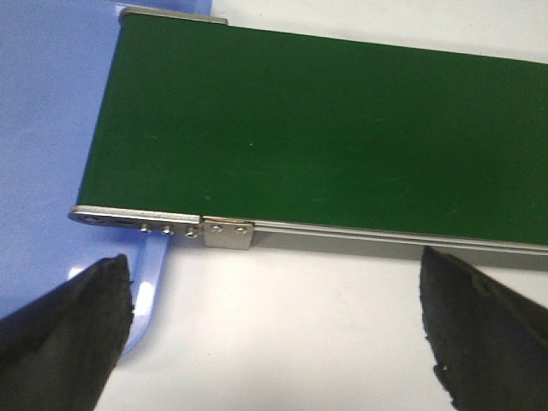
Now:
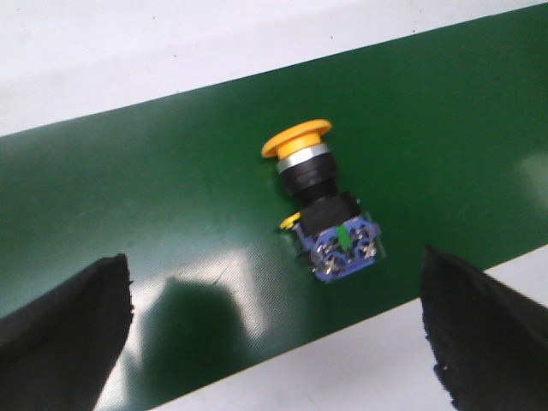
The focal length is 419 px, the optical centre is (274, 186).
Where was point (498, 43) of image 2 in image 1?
out of view
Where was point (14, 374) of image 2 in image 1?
on the gripper
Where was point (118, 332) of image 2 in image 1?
on the gripper
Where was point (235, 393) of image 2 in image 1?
hidden
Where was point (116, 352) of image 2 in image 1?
on the gripper
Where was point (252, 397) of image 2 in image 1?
hidden
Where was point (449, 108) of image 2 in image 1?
out of view
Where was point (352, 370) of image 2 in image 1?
out of view
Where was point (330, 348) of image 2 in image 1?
out of view
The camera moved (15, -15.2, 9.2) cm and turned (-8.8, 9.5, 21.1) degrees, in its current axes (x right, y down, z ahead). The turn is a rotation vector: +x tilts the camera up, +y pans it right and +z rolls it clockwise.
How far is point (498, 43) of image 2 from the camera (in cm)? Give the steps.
Same point in image 1: out of view, so can't triangulate
Estimated depth ~ 26.9 cm
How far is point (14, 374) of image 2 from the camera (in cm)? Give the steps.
Same point in image 1: it moves with the camera, so can't triangulate
Estimated depth ~ 6.7 cm
